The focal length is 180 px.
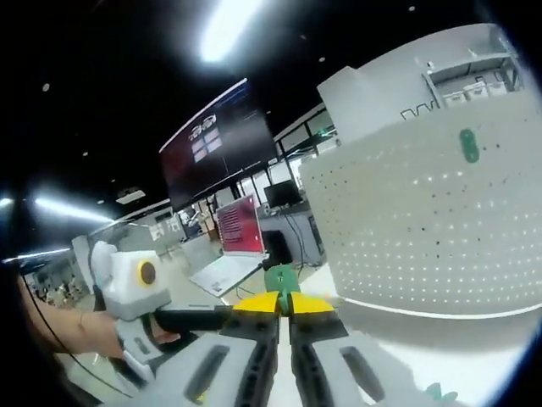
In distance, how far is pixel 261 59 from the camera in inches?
68.94

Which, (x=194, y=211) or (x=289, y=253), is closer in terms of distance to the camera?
(x=289, y=253)

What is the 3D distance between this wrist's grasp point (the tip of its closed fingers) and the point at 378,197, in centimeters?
22.3

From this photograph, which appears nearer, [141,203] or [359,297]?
[359,297]

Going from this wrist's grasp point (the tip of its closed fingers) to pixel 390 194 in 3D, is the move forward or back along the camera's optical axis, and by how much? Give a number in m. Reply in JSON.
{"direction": "forward", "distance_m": 0.127}

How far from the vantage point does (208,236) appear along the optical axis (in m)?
4.274

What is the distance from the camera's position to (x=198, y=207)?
15.252ft

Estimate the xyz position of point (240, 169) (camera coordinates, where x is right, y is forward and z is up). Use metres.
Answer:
(-0.146, 0.602, 0.136)

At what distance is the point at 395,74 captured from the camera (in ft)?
5.415

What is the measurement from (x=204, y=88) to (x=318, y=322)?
113.54 inches

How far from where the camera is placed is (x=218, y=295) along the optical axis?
490 mm

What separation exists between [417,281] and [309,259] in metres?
2.535

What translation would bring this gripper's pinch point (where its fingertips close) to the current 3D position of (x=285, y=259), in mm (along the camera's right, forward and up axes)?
(45, 2598, -734)

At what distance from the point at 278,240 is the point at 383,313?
2440mm

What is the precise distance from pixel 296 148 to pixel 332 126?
4.049 ft

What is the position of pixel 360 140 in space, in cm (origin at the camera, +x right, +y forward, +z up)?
(13.0, 26.4, 11.4)

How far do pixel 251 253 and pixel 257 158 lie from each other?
387 mm

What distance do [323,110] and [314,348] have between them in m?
4.102

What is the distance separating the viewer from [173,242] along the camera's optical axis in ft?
16.192

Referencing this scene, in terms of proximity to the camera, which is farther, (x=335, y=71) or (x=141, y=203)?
(x=141, y=203)

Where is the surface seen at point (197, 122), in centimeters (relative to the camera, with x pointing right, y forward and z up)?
(-35.6, 63.3, 36.2)

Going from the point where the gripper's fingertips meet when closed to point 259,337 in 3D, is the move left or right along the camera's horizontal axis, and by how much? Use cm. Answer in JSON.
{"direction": "left", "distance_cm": 2.0}

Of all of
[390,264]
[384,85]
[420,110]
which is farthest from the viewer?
[384,85]

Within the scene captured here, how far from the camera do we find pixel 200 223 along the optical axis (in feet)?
14.846

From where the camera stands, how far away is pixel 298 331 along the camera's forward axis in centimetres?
6.3

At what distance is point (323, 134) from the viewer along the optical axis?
3688 mm

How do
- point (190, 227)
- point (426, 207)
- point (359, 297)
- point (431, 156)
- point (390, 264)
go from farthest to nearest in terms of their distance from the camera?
point (190, 227)
point (359, 297)
point (390, 264)
point (426, 207)
point (431, 156)
